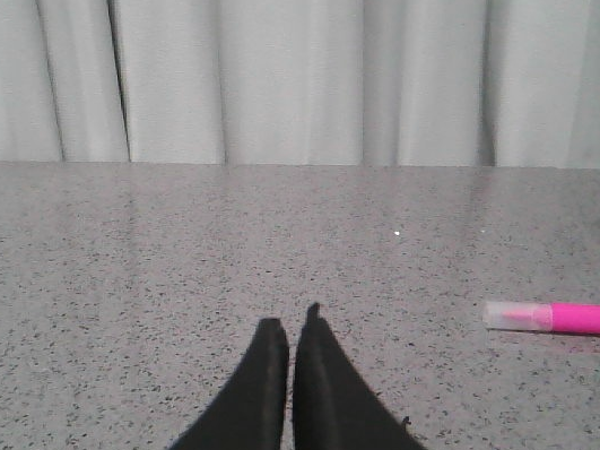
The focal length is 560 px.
From where this photo was taken, how far away is the spot at <231, 421> (inches)? Round it.
The spot at <231, 421> is at a depth of 3 inches.
What's nearer the camera in this picture, the pen at <571, 317> or the spot at <112, 137>?
Between the pen at <571, 317> and the spot at <112, 137>, the one that comes first in depth is the pen at <571, 317>.
What is the distance between the camera and the spot at <305, 446> (inches)? Round it.
Seen from the camera, the spot at <305, 446> lies at a depth of 4 inches.
What's the distance to the spot at <174, 387> from the camera position (inches)? Round it.
The distance from the camera to the spot at <174, 387> is 11 inches.
how far is it the spot at <357, 353> to the pen at <571, 317>
(Unit: inches) Round it.
The distance from the spot at <357, 353> to the pen at <571, 317> is 5 inches.
depth of the spot at <357, 353>
(Unit: inches) Round it.
From the viewpoint of this photo, the spot at <357, 353> is 12 inches away.
